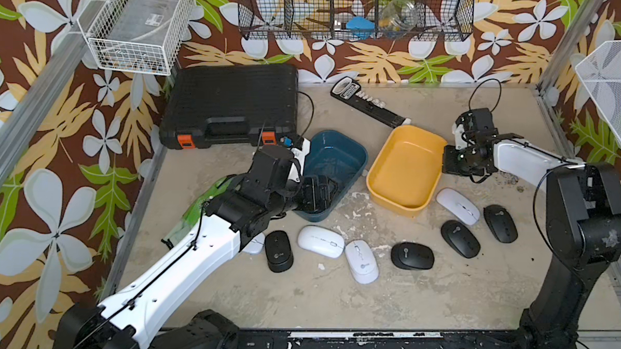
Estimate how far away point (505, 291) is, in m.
0.840
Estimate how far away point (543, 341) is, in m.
0.639
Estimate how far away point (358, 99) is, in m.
1.186
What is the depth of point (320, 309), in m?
0.818
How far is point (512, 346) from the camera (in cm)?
75.3
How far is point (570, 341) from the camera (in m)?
0.650
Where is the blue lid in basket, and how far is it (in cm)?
(362, 28), 95.4 cm
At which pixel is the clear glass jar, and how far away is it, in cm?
(398, 20), 89.1 cm
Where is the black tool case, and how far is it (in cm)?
(214, 103), 108.9 cm
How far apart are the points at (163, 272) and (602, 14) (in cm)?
115.0
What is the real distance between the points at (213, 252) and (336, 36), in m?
0.597
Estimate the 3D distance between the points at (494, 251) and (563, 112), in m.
0.553
